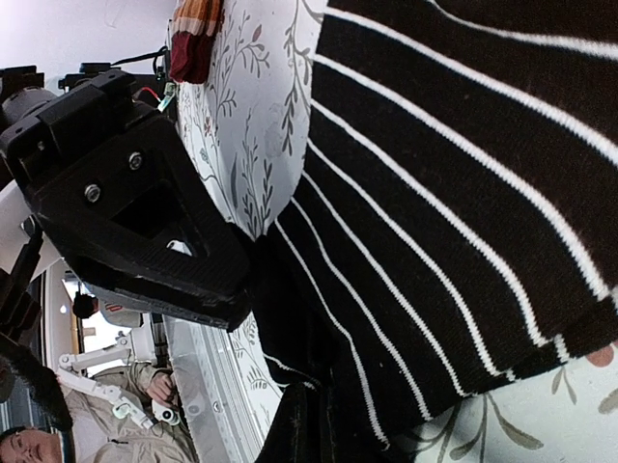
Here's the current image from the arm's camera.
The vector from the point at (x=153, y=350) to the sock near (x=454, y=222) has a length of 101.4 centimetres.
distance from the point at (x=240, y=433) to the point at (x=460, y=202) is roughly 23.2 centimetres
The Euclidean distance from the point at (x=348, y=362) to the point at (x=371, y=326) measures 1.6 centimetres.
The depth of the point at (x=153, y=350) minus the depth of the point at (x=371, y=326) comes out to 78.4 centimetres.
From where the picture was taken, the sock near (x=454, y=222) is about 5.5 centimetres away.
